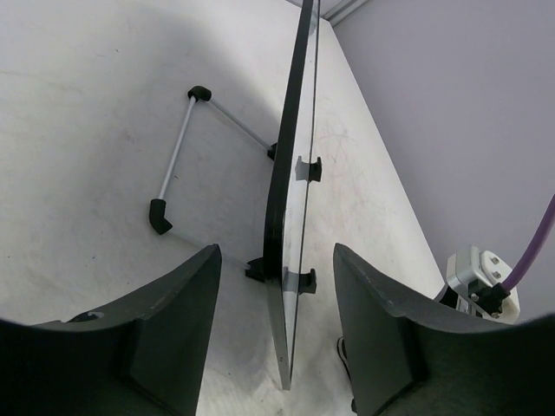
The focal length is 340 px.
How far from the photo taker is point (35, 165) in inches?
7.84

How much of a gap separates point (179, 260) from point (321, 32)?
61.9 centimetres

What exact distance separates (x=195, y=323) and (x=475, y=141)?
0.767m

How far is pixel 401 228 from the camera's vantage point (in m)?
0.656

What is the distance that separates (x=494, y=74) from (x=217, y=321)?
0.714 meters

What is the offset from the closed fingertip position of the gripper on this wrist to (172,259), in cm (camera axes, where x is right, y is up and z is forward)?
(-7.7, -1.7, 9.9)

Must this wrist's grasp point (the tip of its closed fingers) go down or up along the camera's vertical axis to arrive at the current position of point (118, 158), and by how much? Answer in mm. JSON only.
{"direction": "up", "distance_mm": 57}

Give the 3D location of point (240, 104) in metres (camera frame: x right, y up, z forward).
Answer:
(-0.045, 0.122, 0.382)

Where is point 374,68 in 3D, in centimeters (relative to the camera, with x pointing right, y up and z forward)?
(21.4, 33.0, 77.3)

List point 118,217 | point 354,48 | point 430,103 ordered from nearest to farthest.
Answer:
point 118,217 → point 430,103 → point 354,48

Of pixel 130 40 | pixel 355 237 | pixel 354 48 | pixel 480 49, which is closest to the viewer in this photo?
pixel 130 40

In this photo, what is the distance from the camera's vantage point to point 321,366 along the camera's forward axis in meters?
0.333

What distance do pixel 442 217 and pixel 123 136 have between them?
0.727 meters

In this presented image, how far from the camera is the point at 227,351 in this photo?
257 mm

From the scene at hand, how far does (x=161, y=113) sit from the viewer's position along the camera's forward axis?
287mm

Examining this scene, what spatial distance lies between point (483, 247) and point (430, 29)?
48.4cm

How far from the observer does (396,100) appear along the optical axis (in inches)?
30.18

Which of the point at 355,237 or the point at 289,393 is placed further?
the point at 355,237

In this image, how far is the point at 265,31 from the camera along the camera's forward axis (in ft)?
1.617

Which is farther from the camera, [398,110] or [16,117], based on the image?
[398,110]

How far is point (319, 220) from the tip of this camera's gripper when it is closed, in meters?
0.281

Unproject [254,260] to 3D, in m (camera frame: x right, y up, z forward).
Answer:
(-0.024, -0.043, 0.313)

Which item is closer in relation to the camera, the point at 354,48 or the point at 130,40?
the point at 130,40

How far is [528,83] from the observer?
640 mm

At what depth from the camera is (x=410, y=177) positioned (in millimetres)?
796

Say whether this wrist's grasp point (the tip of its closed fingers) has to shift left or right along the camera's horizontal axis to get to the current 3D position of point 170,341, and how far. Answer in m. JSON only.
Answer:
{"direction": "left", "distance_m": 0.026}

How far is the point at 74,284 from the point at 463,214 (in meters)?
0.776
